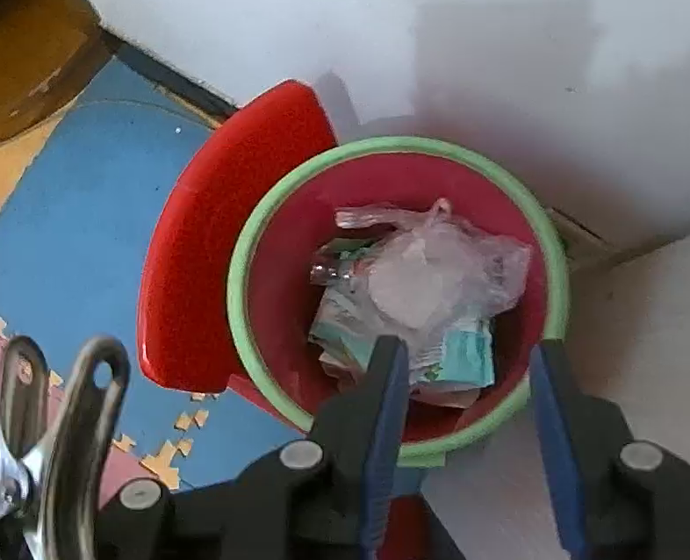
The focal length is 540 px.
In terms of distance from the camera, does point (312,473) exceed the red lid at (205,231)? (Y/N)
N
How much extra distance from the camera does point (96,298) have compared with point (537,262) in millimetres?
Just about 484 mm.
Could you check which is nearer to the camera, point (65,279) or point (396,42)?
Point (396,42) is the nearer one.
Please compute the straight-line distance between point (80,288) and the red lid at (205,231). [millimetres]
Around 580 mm.
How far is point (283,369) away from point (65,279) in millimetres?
roughly 628 mm
